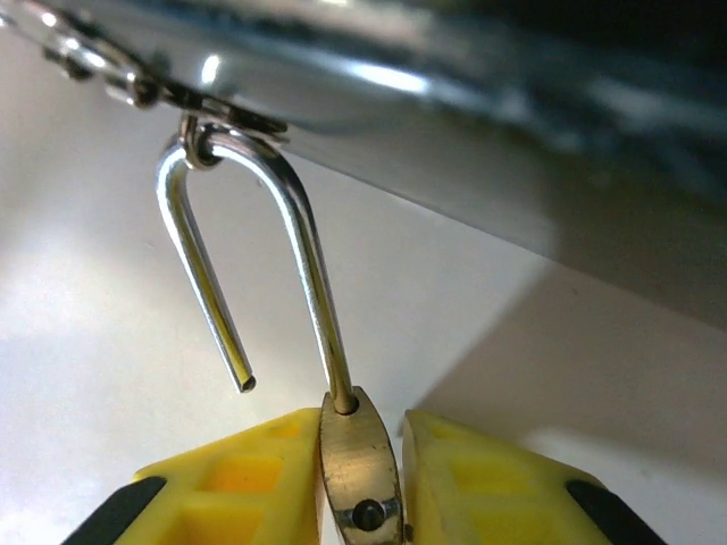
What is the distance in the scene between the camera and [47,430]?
153 millimetres

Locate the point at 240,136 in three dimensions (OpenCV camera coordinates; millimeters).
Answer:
(-16, -17, 58)

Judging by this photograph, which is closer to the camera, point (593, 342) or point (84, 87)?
point (593, 342)

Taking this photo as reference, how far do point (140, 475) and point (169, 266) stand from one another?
0.080 metres

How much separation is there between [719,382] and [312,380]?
0.277 feet

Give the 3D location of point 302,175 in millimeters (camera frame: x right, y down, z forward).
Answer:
(-15, -25, 118)

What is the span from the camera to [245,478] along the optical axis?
73mm

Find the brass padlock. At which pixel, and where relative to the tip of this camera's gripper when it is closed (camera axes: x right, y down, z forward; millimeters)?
[361,483], offset (-1, 3, -15)

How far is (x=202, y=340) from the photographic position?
0.128m

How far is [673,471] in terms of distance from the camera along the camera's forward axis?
0.082 metres

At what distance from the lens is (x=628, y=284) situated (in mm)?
83

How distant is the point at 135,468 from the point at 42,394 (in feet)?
0.165

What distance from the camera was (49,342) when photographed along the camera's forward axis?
155mm

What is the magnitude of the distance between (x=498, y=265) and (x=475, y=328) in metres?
0.015

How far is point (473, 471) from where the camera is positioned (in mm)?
71

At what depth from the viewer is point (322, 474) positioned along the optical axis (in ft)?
0.268

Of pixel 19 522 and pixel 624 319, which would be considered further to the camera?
pixel 19 522

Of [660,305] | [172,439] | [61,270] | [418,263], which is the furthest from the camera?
[61,270]
